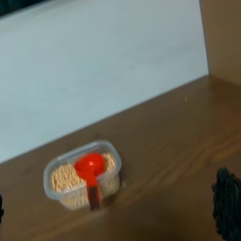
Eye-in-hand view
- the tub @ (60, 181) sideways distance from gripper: 3 inches left
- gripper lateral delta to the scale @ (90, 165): 1 inch left
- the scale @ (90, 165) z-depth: 17 inches
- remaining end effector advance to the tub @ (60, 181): 11 inches
